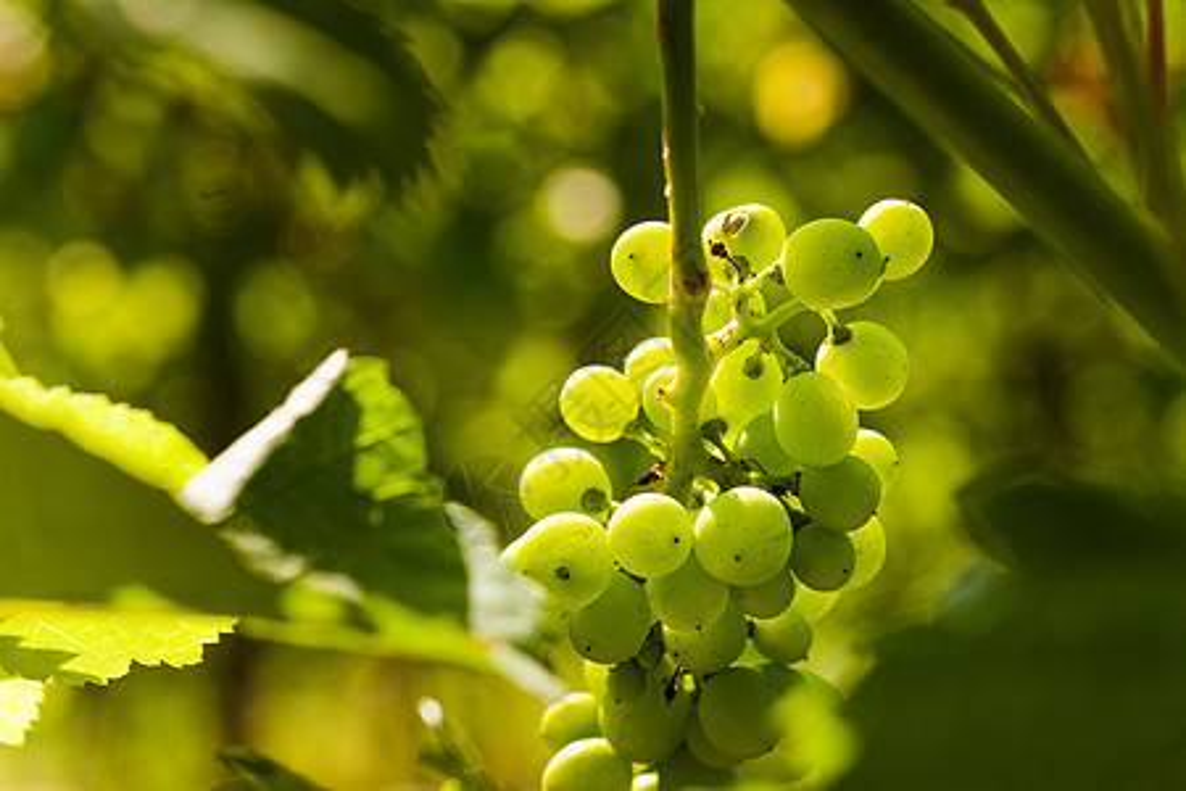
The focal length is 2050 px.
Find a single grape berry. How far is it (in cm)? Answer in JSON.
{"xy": [565, 557], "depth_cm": 31.8}
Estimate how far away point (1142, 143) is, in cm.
28.1
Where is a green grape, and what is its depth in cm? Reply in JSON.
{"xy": [744, 536], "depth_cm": 30.8}
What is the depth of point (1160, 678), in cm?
21.0
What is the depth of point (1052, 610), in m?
0.211
